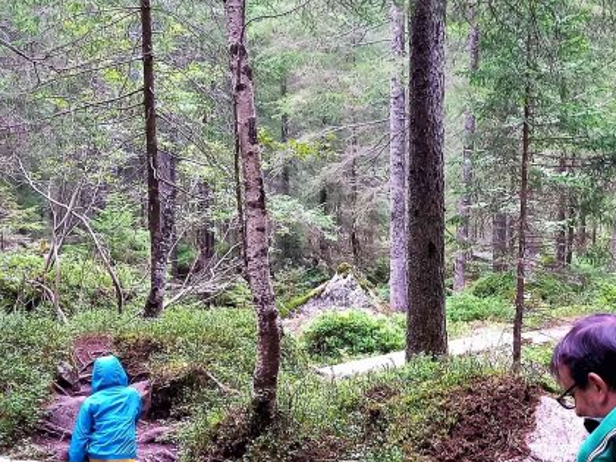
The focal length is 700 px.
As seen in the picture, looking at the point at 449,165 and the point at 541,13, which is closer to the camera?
the point at 541,13

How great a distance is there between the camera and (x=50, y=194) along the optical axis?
1628 cm

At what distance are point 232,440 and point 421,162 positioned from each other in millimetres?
4452

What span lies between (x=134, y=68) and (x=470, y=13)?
809 centimetres

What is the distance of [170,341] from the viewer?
39.7 ft

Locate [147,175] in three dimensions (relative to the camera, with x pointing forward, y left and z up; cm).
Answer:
(1454, 328, 107)

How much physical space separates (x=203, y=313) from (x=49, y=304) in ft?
12.2

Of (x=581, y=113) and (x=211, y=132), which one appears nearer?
(x=581, y=113)

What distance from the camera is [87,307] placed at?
1601cm

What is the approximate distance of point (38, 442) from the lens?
9.41 metres

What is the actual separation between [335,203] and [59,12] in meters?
16.3

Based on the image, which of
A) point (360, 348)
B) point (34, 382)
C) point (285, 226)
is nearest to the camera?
point (34, 382)

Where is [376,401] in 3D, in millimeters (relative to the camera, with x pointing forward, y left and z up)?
(7688, -773, -1942)

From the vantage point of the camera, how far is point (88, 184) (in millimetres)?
16634

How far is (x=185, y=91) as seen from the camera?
49.0 feet

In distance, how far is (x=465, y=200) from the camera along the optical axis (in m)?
18.3

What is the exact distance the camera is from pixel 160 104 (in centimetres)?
1463

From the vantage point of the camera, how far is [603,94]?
15828 mm

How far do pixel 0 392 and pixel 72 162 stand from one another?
7.46 m

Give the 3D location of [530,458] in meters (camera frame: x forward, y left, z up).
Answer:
(6.27, -2.08, -2.14)

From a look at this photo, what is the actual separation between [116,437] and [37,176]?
1179 cm

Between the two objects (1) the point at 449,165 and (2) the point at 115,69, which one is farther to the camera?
(1) the point at 449,165

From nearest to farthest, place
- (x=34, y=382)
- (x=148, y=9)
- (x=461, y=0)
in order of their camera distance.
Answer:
(x=461, y=0) < (x=34, y=382) < (x=148, y=9)
